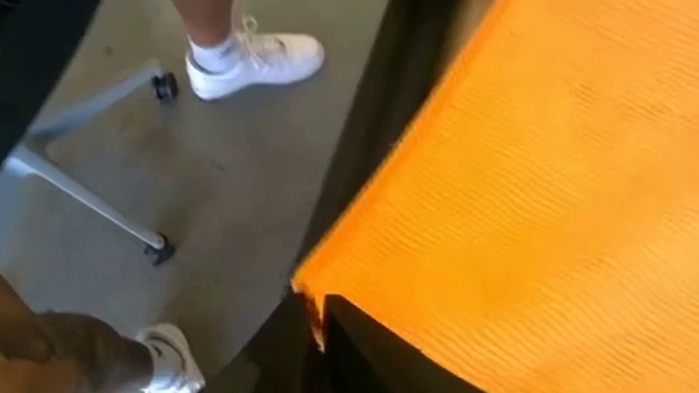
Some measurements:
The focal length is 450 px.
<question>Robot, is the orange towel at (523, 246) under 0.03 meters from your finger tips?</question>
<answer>no</answer>
